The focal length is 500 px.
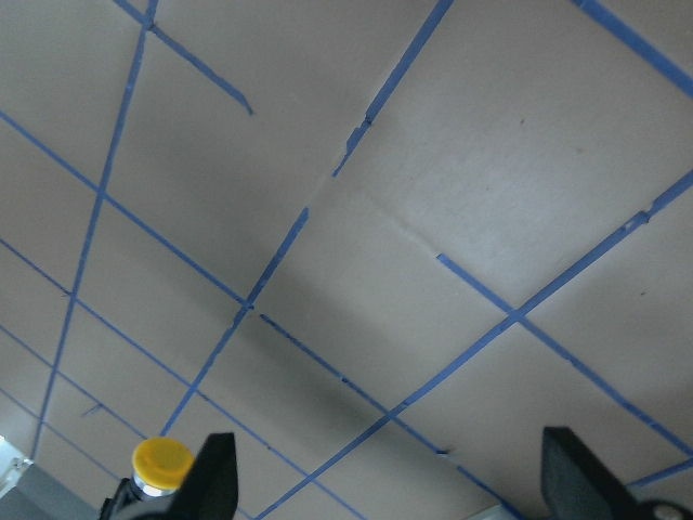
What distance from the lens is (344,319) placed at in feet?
2.014

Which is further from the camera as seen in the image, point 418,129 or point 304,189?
point 304,189

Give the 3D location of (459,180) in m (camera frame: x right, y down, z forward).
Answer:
(0.104, -0.074, 0.471)

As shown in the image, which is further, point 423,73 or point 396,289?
point 396,289

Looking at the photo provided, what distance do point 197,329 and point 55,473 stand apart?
829 millimetres

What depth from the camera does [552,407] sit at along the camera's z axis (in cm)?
56.6

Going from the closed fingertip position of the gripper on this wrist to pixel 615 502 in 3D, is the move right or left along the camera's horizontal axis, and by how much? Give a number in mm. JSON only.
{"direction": "right", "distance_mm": 47}

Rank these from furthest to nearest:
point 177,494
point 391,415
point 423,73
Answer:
point 391,415 > point 423,73 > point 177,494

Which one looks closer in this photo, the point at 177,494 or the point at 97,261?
the point at 177,494

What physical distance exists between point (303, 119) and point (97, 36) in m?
0.250

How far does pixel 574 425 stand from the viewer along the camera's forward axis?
0.568 metres

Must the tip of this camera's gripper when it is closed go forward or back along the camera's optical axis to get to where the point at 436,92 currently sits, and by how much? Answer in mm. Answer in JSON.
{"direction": "forward", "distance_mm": 279}

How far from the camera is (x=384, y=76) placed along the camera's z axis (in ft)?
1.471

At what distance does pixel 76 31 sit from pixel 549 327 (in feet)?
1.952

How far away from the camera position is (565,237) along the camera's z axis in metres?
0.461

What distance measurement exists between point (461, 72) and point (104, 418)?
92.8 centimetres

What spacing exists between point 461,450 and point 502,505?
0.107 metres

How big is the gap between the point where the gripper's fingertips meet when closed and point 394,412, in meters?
0.526

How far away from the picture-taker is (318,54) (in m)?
0.460

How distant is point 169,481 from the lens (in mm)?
399

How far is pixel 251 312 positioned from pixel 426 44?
400 millimetres

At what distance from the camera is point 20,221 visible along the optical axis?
758 millimetres

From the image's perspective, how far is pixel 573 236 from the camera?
458mm

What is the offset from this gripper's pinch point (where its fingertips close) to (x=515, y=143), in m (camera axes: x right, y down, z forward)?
(0.133, -0.158, 0.275)

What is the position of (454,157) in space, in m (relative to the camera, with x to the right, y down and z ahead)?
(0.097, -0.094, 0.462)

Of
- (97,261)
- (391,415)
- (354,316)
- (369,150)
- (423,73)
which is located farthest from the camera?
(97,261)

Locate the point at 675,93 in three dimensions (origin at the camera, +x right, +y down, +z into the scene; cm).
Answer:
(24.4, -12.5, 37.5)
